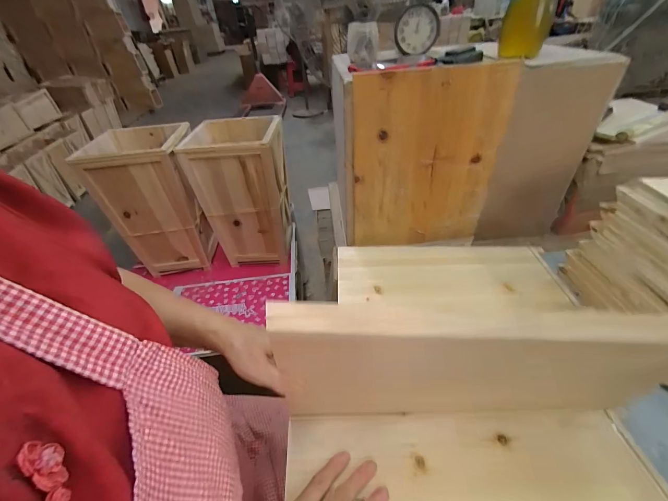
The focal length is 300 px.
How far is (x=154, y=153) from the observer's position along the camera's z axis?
2.573ft

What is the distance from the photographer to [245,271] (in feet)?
3.51

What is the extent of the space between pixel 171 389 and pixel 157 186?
0.77 metres

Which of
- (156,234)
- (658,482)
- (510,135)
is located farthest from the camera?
(156,234)

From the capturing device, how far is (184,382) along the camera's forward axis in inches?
9.46

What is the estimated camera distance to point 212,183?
0.86 meters

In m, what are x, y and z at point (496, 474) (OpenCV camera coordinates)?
(0.190, 0.262, 0.351)

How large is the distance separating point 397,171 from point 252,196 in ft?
1.53

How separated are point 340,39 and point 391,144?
896 mm

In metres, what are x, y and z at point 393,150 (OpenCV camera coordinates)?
(0.113, -0.191, 0.574)

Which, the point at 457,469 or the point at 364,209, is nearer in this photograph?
the point at 457,469

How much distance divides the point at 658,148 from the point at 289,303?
0.81 meters

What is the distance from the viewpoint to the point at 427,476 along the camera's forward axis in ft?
1.16

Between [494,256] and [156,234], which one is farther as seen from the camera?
[156,234]

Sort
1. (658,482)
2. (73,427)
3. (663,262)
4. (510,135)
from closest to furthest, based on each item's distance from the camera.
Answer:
(73,427)
(658,482)
(663,262)
(510,135)

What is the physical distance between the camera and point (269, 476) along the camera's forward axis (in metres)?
0.42

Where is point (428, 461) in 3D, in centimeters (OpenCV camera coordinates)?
(11.4, 25.6, 36.3)

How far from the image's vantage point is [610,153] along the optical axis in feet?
1.97

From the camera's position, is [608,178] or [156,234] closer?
[608,178]

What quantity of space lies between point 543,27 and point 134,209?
3.459 ft

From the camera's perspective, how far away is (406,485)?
0.35m

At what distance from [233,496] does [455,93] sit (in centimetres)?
59.8

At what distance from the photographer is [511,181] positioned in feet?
2.21
